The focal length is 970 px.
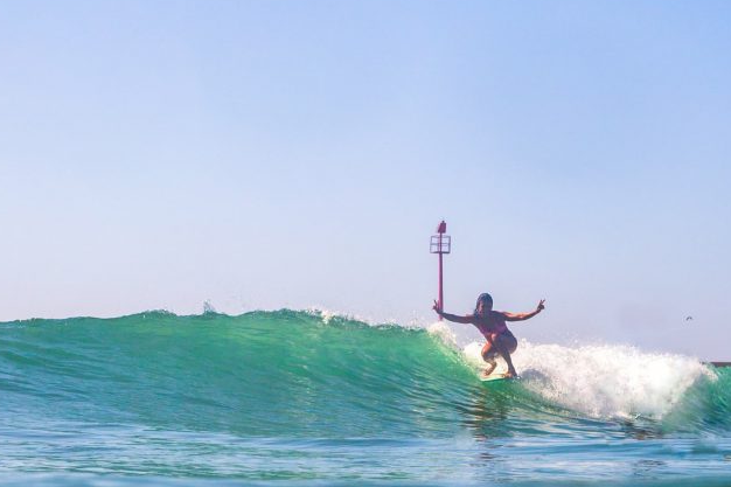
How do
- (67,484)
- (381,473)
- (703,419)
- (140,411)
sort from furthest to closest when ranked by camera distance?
(703,419), (140,411), (381,473), (67,484)

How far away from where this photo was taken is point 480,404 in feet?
44.6

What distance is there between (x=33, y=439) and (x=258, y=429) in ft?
8.72

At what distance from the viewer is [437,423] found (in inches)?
443

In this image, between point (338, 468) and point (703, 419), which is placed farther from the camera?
point (703, 419)

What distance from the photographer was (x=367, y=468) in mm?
5374

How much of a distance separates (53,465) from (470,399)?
947 cm

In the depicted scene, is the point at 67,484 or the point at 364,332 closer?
the point at 67,484

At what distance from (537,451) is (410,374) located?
332 inches

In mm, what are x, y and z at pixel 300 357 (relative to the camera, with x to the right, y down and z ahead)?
(-1050, 1859, 15712)

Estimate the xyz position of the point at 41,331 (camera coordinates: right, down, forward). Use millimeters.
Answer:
(-5233, 1419, 15650)

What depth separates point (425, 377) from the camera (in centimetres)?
1536

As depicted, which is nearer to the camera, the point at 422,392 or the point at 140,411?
the point at 140,411

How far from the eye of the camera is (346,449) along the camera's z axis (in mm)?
6931

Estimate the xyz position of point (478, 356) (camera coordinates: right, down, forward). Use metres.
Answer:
(2.01, 2.03, 17.30)

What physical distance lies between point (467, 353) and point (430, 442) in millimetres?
9613

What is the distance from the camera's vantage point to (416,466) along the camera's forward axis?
5.61 m

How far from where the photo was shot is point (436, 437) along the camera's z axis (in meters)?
9.04

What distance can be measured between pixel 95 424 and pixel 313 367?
6.64 metres

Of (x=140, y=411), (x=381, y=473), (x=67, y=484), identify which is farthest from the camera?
(x=140, y=411)

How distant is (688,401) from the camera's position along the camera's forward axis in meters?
15.3

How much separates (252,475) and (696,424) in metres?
10.0

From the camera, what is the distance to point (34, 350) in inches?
546
